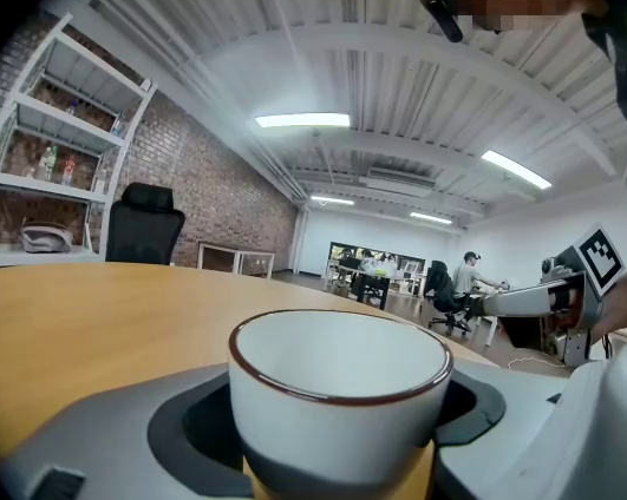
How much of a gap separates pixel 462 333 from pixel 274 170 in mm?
4919

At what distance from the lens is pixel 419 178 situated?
10.145 ft

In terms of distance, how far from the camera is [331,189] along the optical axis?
5090 mm

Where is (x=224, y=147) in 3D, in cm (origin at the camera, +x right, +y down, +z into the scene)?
(-150.5, -172.2, 273.8)

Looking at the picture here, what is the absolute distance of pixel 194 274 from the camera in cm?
48.9

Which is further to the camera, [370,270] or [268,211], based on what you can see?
[268,211]

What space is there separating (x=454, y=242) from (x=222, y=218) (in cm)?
584.0

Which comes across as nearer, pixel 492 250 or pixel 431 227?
pixel 492 250

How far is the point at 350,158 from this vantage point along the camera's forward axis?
346.5 centimetres

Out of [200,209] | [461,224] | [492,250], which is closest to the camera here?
[200,209]

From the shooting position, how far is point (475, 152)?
1.978 m

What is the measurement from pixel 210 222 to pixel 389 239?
439.5 cm

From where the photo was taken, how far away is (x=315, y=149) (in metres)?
3.423

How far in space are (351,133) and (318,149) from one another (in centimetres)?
96.7

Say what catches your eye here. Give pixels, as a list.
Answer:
- black office chair [143, 219]
- cup [338, 405]

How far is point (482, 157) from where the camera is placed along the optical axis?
1.405m

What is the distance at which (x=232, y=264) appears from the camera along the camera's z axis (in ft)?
11.523

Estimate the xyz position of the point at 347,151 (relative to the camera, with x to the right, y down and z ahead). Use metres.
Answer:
(0.621, -1.937, 3.255)
